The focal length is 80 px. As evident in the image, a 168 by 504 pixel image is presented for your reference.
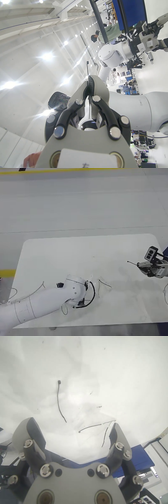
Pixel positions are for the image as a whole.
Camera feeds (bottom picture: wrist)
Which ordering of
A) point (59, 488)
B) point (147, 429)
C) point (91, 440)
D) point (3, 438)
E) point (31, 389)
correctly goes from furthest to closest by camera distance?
point (3, 438), point (147, 429), point (91, 440), point (31, 389), point (59, 488)

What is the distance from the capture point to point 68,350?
8.6cm

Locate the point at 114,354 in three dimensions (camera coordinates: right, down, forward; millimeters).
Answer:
(42, -91, 104)

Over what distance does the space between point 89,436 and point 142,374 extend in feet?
0.691

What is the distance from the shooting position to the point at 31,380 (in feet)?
0.313

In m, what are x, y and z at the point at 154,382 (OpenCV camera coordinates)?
(0.151, -0.080, 0.164)

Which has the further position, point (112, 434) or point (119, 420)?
point (119, 420)

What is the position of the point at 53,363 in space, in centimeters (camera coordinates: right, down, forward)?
(-3.9, -7.2, 9.0)

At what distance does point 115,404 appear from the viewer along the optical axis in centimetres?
18.3

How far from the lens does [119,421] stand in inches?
9.62

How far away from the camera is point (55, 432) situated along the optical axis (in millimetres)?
197

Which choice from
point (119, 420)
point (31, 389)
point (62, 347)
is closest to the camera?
point (62, 347)

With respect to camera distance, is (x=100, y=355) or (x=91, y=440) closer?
(x=100, y=355)

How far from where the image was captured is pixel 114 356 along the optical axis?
4.16 inches

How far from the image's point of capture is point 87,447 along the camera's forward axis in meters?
0.343

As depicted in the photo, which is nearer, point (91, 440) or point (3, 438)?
point (91, 440)

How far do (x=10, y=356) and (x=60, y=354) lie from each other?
0.058 meters

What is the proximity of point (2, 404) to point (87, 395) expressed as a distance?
145 mm

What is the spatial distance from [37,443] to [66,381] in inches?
3.70

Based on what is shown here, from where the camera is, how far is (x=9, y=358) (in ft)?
0.232

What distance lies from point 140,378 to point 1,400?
9.66 inches

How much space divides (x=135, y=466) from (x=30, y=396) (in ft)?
2.471

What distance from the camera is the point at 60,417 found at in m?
0.163
